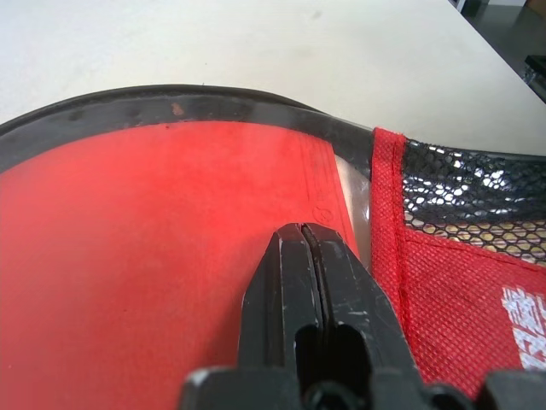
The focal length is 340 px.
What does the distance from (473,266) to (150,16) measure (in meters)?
0.27

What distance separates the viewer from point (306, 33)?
236 millimetres

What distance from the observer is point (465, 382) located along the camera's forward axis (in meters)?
0.08

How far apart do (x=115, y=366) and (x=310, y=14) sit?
0.27 m

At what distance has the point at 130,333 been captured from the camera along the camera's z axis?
0.288 ft

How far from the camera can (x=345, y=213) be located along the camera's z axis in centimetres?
11.3

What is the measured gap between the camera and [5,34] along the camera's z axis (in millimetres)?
224

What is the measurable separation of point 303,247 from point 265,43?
19.1 centimetres

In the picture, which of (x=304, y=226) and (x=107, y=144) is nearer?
(x=304, y=226)

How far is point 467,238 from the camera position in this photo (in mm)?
109

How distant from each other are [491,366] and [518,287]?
0.088 feet

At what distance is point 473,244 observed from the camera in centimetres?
10.7

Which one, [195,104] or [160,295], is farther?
[195,104]

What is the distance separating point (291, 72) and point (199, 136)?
9.3 cm

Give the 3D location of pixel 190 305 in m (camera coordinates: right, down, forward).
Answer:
(-0.023, 0.027, 0.093)

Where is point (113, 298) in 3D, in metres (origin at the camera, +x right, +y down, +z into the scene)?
(-0.044, 0.025, 0.092)

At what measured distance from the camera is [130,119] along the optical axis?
137 millimetres

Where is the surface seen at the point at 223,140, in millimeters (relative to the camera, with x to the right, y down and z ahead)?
(-20, -27, 134)

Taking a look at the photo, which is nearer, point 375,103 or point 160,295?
point 160,295

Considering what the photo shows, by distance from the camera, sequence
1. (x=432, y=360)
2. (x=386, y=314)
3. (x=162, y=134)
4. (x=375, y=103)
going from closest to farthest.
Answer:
1. (x=386, y=314)
2. (x=432, y=360)
3. (x=162, y=134)
4. (x=375, y=103)

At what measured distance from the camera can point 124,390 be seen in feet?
0.26

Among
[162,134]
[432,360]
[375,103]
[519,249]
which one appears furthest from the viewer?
[375,103]

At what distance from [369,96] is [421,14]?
146mm
